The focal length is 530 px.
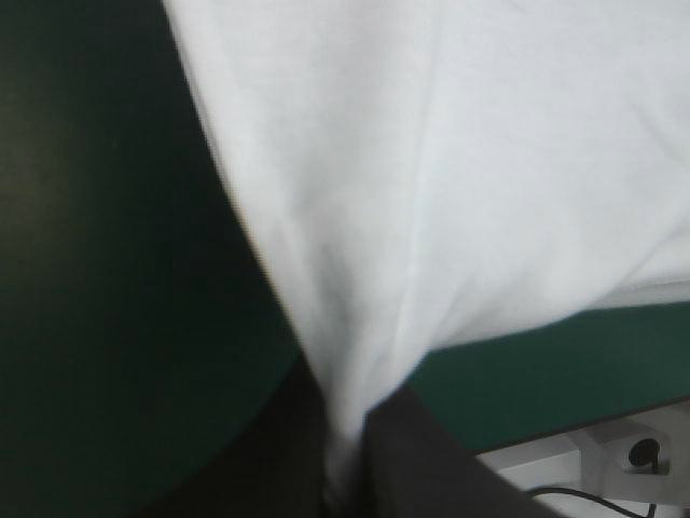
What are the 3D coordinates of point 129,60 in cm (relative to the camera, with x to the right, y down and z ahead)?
(-5.3, -4.3, 13.6)

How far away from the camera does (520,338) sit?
18.0 centimetres

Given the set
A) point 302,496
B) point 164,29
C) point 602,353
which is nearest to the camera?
point 302,496

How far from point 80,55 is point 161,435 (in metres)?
0.112

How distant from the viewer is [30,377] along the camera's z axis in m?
0.154

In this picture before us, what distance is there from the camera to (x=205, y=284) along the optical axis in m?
0.155

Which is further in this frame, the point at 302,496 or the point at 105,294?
the point at 105,294

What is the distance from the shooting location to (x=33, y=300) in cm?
14.8

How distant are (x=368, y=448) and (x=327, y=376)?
0.021 metres

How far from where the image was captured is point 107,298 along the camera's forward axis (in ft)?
0.496

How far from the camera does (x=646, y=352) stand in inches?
7.55

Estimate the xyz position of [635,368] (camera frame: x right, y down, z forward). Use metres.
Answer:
(0.105, 0.049, 0.193)

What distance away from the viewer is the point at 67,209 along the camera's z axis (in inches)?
5.61

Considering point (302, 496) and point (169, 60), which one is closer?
point (302, 496)

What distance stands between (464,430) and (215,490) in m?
0.141

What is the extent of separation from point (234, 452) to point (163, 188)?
0.090 metres

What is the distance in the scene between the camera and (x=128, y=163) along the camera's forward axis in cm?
14.2

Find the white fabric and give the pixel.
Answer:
(453,162)
